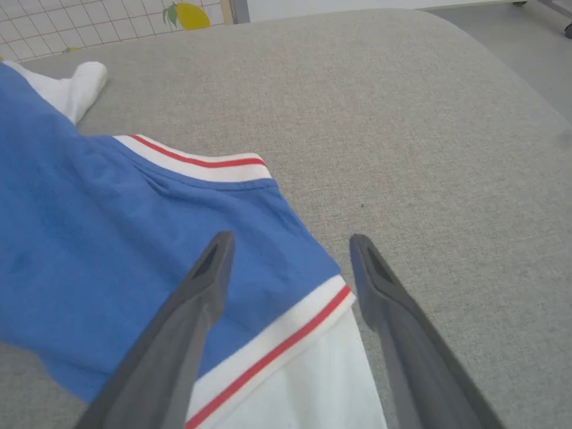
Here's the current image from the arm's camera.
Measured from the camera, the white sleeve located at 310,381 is 5.5 inches away.
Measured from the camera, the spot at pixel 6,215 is 6.6 inches away.
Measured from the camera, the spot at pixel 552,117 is 9.5 inches away.
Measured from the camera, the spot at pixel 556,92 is 31.0 inches away.
